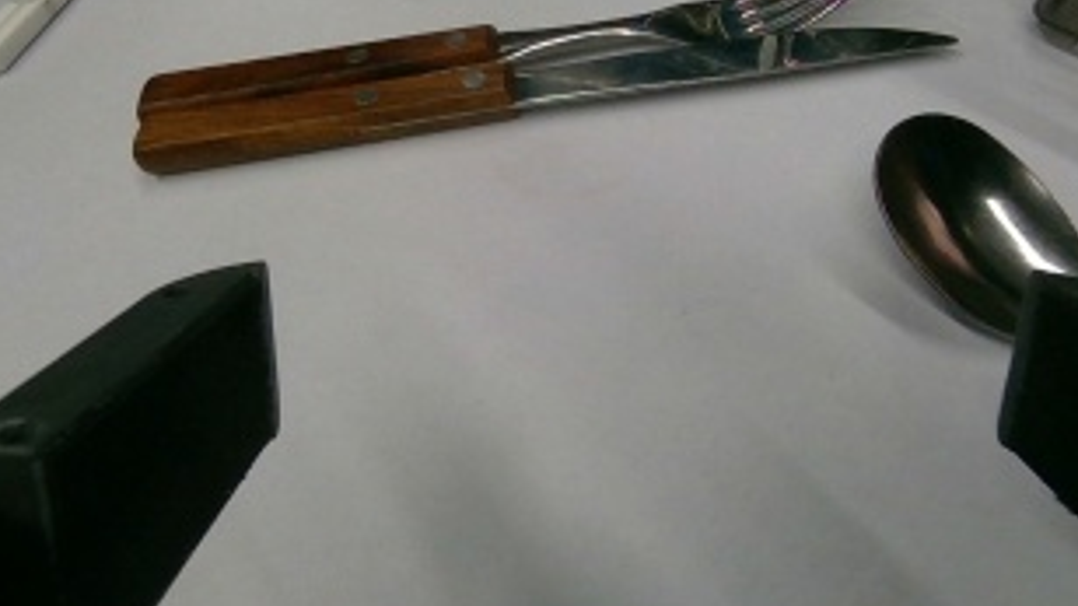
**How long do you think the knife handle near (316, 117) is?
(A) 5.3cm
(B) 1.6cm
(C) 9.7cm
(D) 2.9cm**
(C)

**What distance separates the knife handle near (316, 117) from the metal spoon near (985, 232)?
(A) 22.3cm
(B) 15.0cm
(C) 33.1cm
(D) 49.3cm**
(B)

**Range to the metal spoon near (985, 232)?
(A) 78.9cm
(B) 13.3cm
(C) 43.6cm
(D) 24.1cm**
(B)

